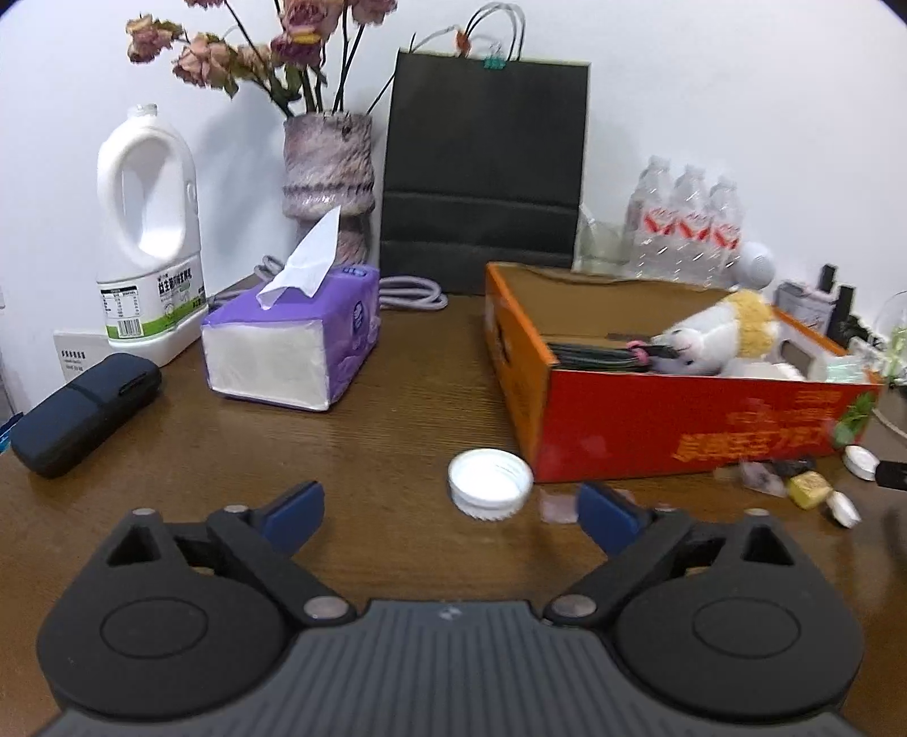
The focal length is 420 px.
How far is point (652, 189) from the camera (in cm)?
53.9
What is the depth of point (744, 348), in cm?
29.4
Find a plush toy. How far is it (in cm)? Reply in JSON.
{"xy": [720, 335], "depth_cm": 29.9}
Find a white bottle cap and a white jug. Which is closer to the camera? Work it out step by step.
White bottle cap: at (491, 482), depth ≈ 20.5 cm
White jug: at (151, 238), depth ≈ 30.4 cm
Depths: 20.5 < 30.4
Closer to the camera: white bottle cap
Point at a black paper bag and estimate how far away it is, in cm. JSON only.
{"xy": [485, 170], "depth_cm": 48.5}
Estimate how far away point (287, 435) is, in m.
0.256
